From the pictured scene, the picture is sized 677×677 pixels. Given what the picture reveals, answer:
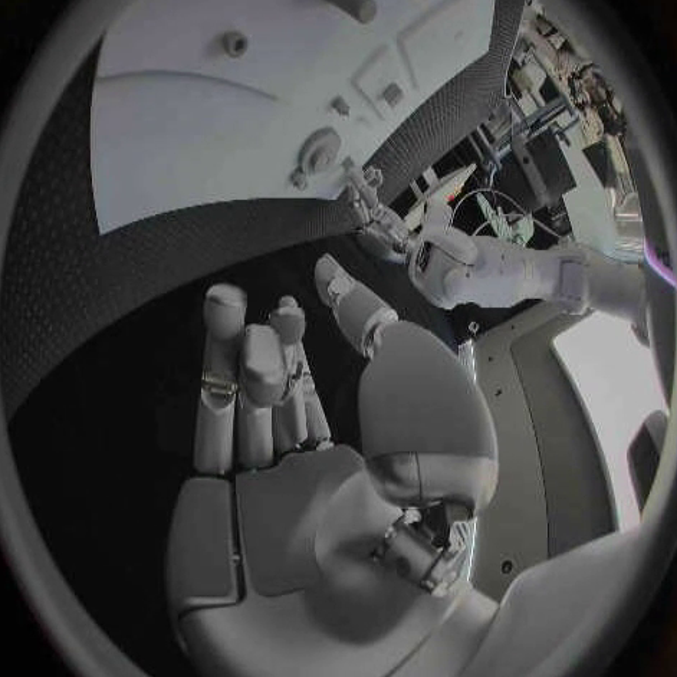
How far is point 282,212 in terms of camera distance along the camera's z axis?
292mm

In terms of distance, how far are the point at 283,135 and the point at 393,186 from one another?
0.488 m

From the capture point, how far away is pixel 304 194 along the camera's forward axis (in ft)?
0.930

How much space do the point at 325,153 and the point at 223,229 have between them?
156 millimetres

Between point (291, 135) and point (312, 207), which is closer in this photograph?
point (291, 135)

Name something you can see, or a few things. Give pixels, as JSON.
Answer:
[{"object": "board", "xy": [210, 121]}]

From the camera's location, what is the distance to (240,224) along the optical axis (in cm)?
23.9

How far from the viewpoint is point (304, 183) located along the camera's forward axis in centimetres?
22.4

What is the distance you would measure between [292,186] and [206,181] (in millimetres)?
135

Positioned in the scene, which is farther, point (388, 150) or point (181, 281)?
point (388, 150)

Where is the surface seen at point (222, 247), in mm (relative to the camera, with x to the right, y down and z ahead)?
(-175, -109, 247)

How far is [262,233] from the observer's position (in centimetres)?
30.2

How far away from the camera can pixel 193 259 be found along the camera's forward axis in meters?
0.213

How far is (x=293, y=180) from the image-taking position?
21.9cm

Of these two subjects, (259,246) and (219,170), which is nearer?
(219,170)

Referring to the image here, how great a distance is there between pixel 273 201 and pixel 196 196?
129 millimetres

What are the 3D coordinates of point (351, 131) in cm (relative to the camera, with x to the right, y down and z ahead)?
(1.9, -23.0, 20.9)

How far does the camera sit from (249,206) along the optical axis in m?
0.219
